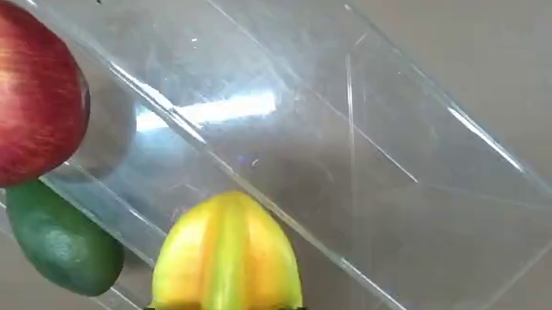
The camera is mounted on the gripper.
The green avocado has a width of 2 inches.
From the lens, the green avocado is about 9 inches away.
Seen from the camera, the yellow star fruit lies at a depth of 6 inches.
The object referred to as the green avocado is roughly 3 inches long.
The red apple appears at a camera distance of 5 inches.
